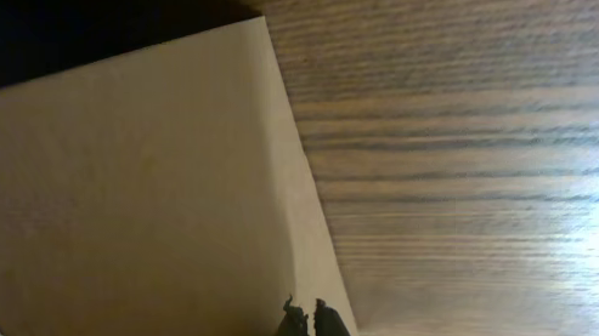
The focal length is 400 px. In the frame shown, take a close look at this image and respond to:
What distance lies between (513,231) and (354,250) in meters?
0.056

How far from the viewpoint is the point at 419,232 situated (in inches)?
5.41

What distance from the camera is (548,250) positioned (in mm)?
127

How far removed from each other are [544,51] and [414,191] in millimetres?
55

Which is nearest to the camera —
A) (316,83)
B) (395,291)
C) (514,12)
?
(514,12)

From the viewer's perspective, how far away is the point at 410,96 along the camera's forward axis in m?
0.118

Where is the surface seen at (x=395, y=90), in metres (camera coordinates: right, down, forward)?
(0.029, -0.023, 0.118)

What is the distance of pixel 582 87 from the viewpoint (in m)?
0.105

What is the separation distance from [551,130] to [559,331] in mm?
82

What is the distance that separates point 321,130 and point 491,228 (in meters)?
0.066

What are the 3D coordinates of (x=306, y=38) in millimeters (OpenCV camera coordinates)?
(2, -38, 118)

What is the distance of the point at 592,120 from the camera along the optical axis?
107 mm

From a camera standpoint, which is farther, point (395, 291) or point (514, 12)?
point (395, 291)

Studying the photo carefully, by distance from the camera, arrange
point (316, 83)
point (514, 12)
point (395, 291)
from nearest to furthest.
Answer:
point (514, 12) < point (316, 83) < point (395, 291)

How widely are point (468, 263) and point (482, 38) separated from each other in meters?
0.077

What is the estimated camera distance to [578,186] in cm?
11.6

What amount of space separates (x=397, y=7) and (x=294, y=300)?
0.287 ft

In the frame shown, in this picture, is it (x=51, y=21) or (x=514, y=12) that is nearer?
(x=514, y=12)

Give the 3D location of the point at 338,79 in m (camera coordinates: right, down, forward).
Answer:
(0.012, -0.027, 0.121)

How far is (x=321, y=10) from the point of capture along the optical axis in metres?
0.114

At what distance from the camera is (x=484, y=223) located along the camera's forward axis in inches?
5.09

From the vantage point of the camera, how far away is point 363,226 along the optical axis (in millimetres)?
143

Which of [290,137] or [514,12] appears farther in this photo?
[290,137]
